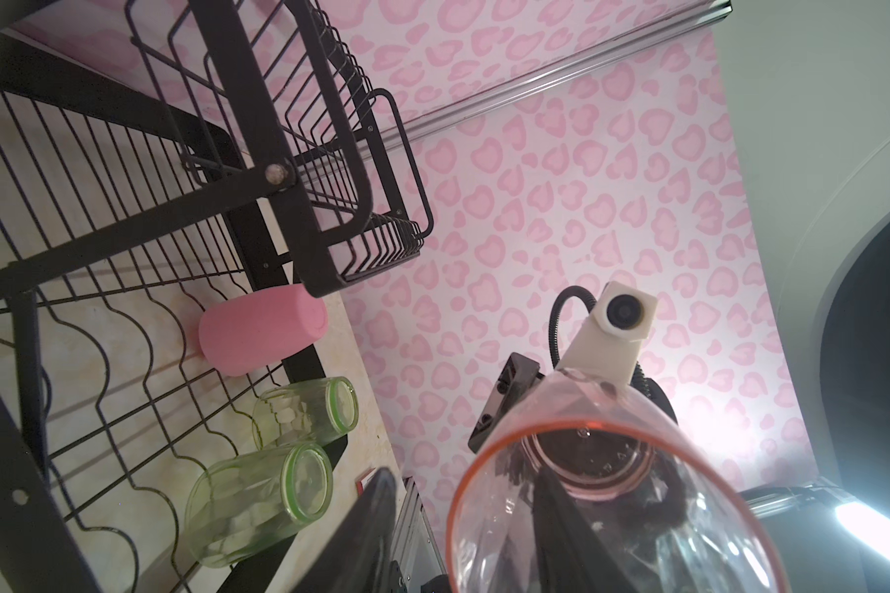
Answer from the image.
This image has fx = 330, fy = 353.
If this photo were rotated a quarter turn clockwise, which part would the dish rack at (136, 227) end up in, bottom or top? top
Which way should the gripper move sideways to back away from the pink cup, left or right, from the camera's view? right
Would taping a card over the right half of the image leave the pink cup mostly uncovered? yes
